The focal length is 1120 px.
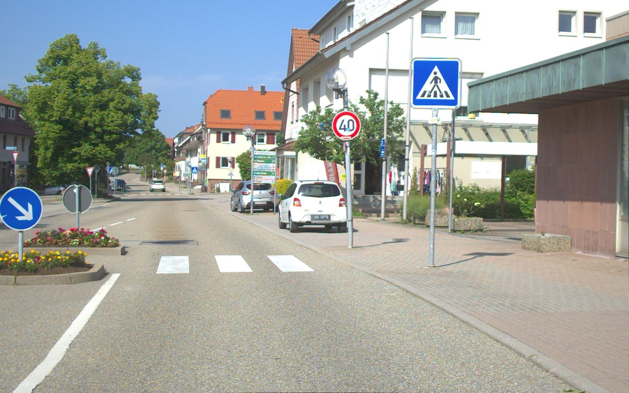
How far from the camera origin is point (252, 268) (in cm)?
1884

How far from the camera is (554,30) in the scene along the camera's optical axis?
1886 inches

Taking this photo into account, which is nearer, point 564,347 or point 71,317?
point 564,347

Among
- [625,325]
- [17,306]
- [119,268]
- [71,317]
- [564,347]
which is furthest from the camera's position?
[119,268]

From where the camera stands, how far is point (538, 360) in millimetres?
9098

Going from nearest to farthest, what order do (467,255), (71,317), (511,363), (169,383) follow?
(169,383) < (511,363) < (71,317) < (467,255)

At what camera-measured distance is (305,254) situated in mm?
22299

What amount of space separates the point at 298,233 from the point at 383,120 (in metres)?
12.6

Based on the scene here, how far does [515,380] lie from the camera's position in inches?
337

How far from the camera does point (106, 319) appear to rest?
470 inches

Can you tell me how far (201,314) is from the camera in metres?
12.5

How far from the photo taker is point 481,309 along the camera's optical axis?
12696mm

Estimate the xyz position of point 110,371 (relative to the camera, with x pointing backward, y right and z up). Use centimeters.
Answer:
(-873, -157, -138)

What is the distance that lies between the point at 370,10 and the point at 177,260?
29.6 meters

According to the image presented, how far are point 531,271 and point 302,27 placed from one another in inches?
2141

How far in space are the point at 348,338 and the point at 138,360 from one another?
2.20 metres

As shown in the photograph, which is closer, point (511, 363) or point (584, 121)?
point (511, 363)

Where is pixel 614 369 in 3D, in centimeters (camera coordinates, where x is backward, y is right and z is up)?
(-873, 235, -137)

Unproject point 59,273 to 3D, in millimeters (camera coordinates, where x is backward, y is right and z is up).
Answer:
(-15700, -3536, -1127)

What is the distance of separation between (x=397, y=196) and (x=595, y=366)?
127 feet

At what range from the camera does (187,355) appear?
31.8 ft

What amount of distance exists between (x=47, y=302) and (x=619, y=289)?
7391 millimetres
